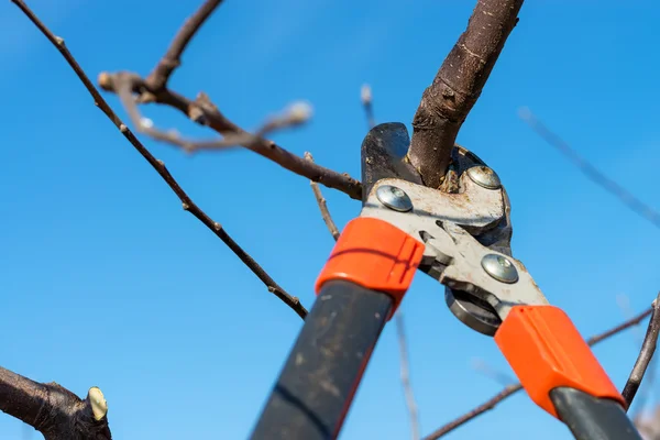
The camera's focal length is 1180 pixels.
measured depth of the lopper metal head located at (450,227):
67.8 centimetres.
measured depth of the orange rubber grip located at (551,355):
61.0 centimetres.
measured depth of the spot at (393,265):
61.7 centimetres.
